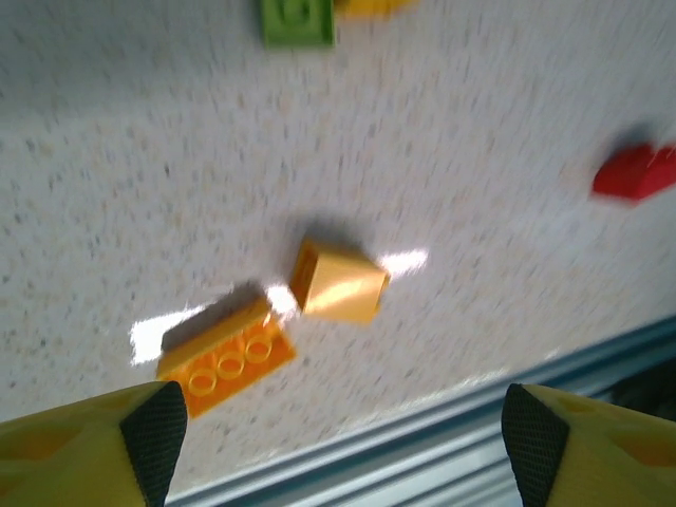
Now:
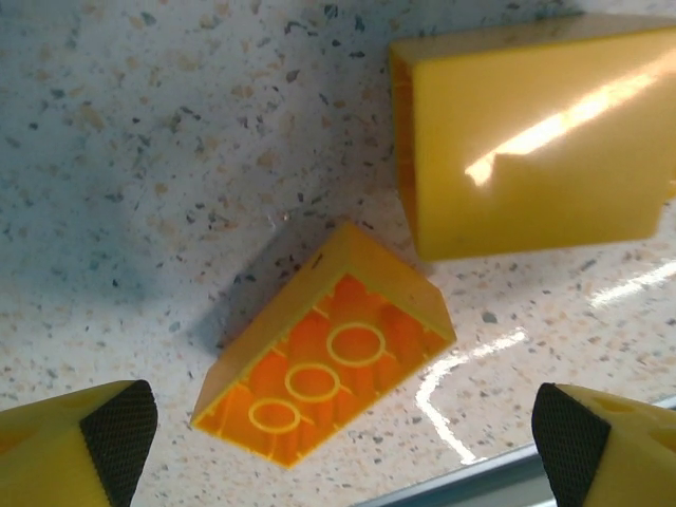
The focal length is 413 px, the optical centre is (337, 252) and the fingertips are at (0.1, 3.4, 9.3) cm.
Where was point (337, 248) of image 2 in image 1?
[261, 305]
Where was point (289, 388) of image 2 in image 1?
[219, 366]
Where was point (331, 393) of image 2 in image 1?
[237, 373]
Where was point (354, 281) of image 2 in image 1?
[266, 321]
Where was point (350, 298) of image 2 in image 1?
[261, 329]
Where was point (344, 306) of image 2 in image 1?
[257, 332]
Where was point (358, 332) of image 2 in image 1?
[260, 345]
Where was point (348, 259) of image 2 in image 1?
[264, 311]
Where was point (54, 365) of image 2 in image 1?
[50, 337]
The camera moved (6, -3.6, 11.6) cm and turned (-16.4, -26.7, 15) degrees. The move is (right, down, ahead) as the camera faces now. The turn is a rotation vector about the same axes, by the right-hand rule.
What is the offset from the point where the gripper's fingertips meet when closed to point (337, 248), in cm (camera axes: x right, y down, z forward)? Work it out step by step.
Match in image 1: (261, 305)
Lens distortion: small
Without the rotation = (261, 305) rotated by (16.4, 26.7, -15) degrees = (458, 177)
Parallax in x = 458 - 337 = 121 px
Pixels from centre = 458 - 337 = 121 px
Depth = (focal length · move right - pixels from centre · move ahead) / parallax = (413 · 6 - 121 · 11.6) / 121 = (2478 - 1403.6) / 121 = 1074.4 / 121 = 8.9 cm
Right of the camera = (x - centre x) · depth / focal length = (337 - 337) · 8.9 / 413 = 0.0 cm
Down from the camera = (y - centre y) · depth / focal length = (248 - 252) · 8.9 / 413 = -0.1 cm
Offset = (right, down, depth) - fingertips = (0.0, -0.1, 8.9) - (0.1, 3.4, 9.3) = (-0.1, -3.5, -0.4) cm
If I closed now, would that point be between the fingertips? no
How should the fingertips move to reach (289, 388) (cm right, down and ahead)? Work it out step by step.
Match in image 1: (219, 366)
Lens distortion: small
Without the rotation = (219, 366) rotated by (16.4, 26.7, -15) degrees = (432, 244)
Parallax in y = 244 - 388 = -144 px
Pixels from centre = 244 - 252 = -8 px
Depth = (focal length · move down - pixels from centre · move ahead) / parallax = (413 · (-3.6) - (-8) · 11.6) / (-144) = (-1486.8 - (-92.8)) / (-144) = -1394 / (-144) = 9.7 cm
Right of the camera = (x - centre x) · depth / focal length = (289 - 337) · 9.7 / 413 = -1.1 cm
Down from the camera = (y - centre y) · depth / focal length = (388 - 252) · 9.7 / 413 = 3.2 cm
Offset = (right, down, depth) - fingertips = (-1.1, 3.2, 9.7) - (0.1, 3.4, 9.3) = (-1.2, -0.2, 0.4) cm
If I closed now, would that point be between the fingertips? yes
